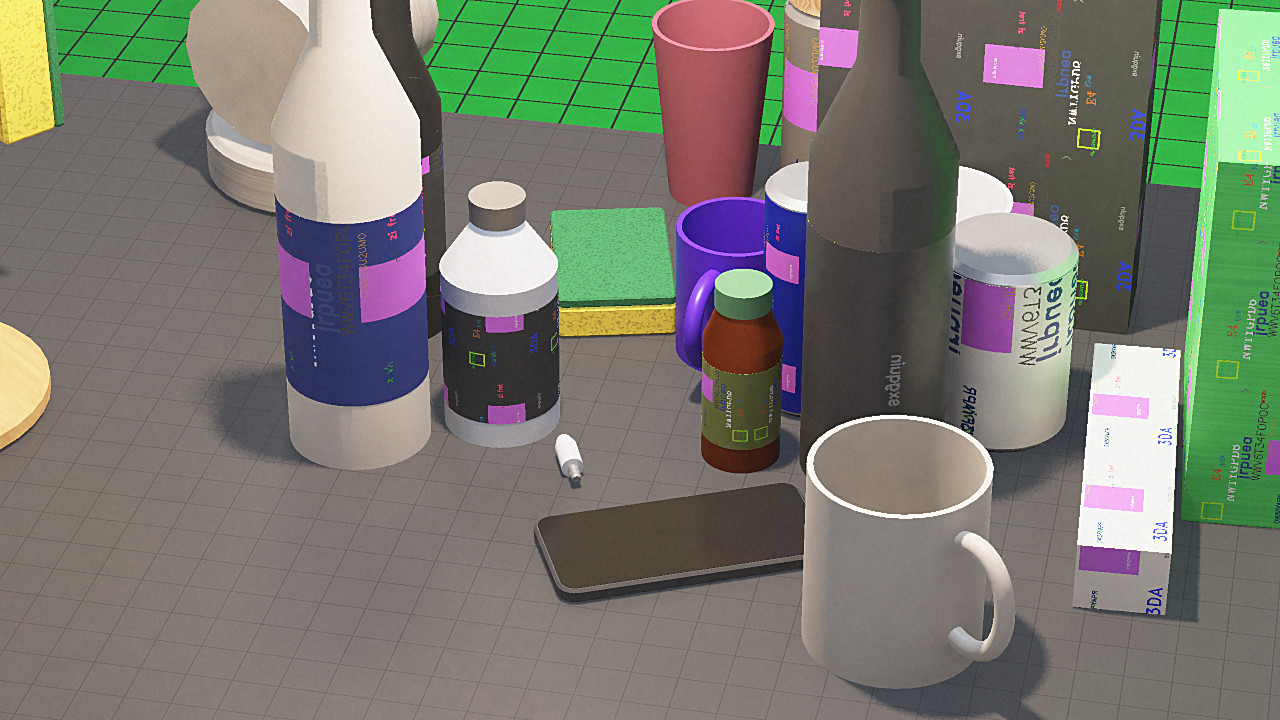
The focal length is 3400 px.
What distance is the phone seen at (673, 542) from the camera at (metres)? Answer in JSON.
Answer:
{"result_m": 1.73}
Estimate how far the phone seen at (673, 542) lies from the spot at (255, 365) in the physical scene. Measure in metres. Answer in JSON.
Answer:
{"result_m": 0.29}
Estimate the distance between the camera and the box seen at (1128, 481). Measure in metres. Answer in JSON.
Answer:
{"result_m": 1.72}
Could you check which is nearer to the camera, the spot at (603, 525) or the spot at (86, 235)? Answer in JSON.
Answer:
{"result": "spot at (603, 525)"}
